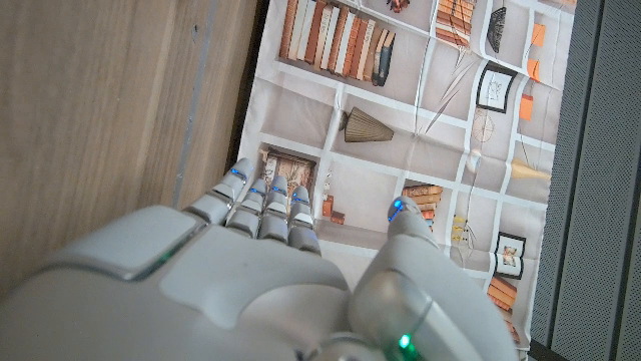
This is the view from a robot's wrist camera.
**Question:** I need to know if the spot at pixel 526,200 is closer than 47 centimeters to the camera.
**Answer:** no

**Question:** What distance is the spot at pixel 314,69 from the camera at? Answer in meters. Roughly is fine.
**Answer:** 0.50 meters

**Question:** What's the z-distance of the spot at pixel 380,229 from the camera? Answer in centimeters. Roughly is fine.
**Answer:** 54 centimeters

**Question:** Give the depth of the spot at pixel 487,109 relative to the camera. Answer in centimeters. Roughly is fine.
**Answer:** 59 centimeters

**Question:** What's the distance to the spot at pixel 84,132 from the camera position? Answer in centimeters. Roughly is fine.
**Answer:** 13 centimeters

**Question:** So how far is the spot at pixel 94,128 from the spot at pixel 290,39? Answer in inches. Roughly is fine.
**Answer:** 18 inches

